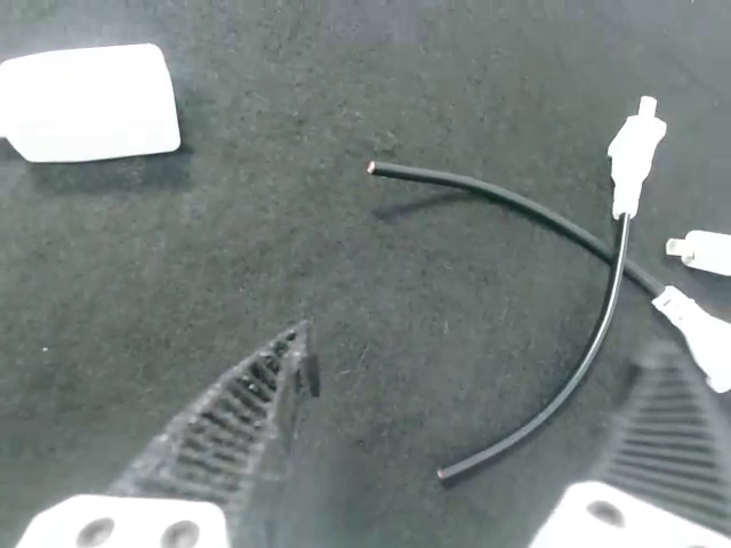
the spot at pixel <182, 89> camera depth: 0.19 m
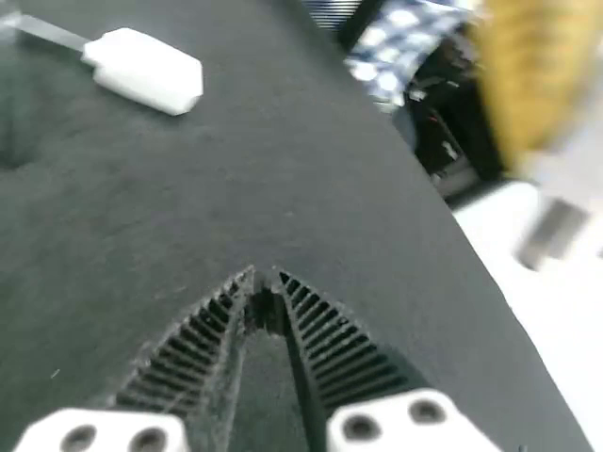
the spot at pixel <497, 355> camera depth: 0.42 m
